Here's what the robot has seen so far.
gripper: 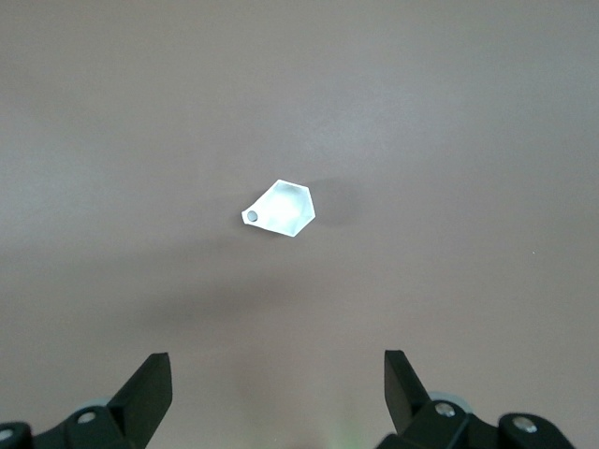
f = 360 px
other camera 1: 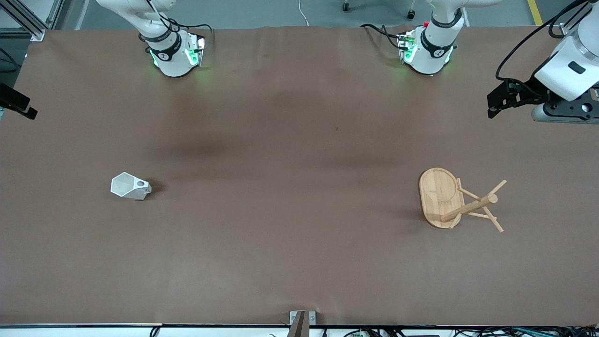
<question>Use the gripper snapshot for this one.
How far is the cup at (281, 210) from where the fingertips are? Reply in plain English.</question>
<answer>The cup at (281, 210) lies roughly 430mm from the fingertips.</answer>
